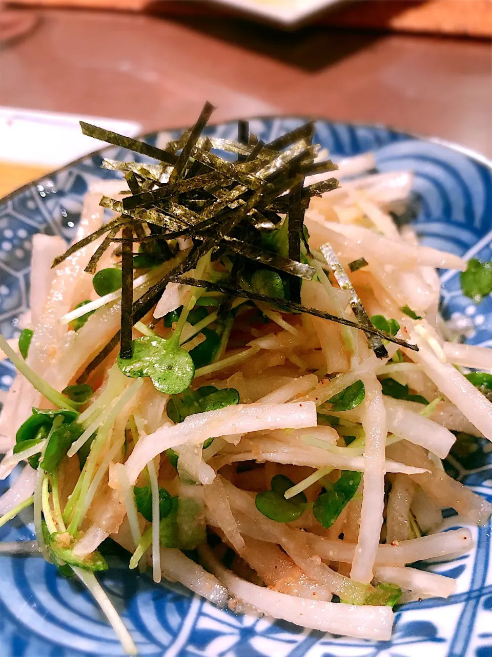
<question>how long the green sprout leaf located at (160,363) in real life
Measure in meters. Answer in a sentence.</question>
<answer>At its longest, the green sprout leaf located at (160,363) measures roughly 0.015 m.</answer>
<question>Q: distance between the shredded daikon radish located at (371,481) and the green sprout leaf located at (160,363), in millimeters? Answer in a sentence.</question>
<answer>In the real scene, the shredded daikon radish located at (371,481) and the green sprout leaf located at (160,363) are separated by 47 mm, point to point.</answer>
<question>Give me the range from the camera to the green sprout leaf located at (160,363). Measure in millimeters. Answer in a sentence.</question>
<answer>The depth of the green sprout leaf located at (160,363) is 168 mm.</answer>
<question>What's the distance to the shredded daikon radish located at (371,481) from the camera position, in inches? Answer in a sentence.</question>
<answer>Relative to the camera, the shredded daikon radish located at (371,481) sits at a depth of 6.5 in.</answer>
